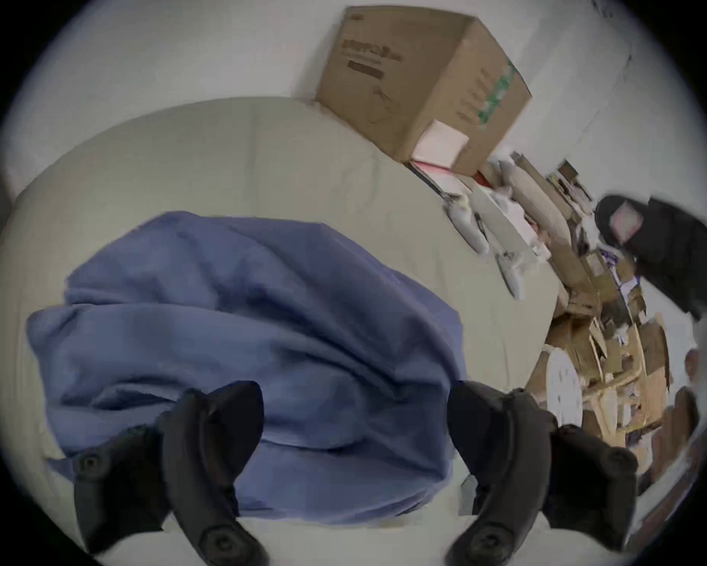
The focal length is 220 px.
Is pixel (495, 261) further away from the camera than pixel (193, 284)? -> Yes
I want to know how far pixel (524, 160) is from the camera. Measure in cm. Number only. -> 98.0
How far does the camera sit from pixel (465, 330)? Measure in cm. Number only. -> 29.0
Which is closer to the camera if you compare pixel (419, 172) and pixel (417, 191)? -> pixel (417, 191)
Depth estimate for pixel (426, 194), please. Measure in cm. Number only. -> 48.4
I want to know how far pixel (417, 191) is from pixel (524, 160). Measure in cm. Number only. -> 122.4
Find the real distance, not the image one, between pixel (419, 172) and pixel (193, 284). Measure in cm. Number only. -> 59.1
